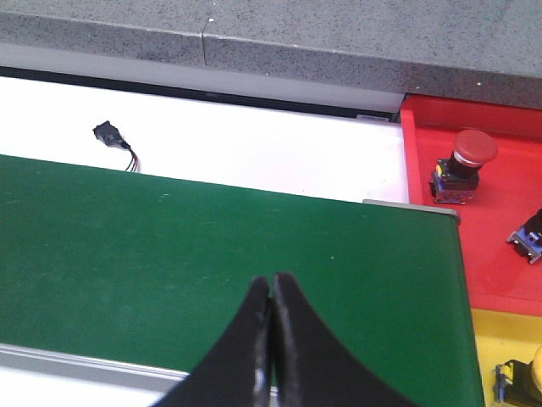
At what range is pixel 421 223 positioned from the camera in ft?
1.058

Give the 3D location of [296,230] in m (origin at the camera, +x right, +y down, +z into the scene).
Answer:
(0.017, 0.027, 0.317)

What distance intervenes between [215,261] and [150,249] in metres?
0.049

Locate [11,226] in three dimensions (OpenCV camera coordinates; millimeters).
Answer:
(-195, 24, 311)

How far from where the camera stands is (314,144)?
18.38 inches

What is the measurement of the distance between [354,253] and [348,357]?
0.778 feet

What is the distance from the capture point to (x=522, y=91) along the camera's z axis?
41.4 cm

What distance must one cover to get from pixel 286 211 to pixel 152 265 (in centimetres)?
10.8

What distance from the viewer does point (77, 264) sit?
0.971ft

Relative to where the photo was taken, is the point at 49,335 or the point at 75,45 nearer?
the point at 49,335

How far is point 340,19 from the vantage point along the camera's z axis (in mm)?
450

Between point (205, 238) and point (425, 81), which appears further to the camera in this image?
point (425, 81)

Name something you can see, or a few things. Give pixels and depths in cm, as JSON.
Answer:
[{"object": "yellow tray", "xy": [504, 339], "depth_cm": 33.3}, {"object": "yellow button", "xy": [529, 381], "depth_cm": 27.8}, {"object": "red tray", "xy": [491, 212], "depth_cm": 41.0}, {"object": "upright red button", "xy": [461, 165], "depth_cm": 37.4}]

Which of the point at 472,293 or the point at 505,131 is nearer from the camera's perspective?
the point at 472,293

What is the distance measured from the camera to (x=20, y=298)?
28.0 cm

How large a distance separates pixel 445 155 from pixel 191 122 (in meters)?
0.287

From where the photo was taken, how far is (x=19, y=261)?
29.6 centimetres

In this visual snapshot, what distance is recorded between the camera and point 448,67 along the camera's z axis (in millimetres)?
407
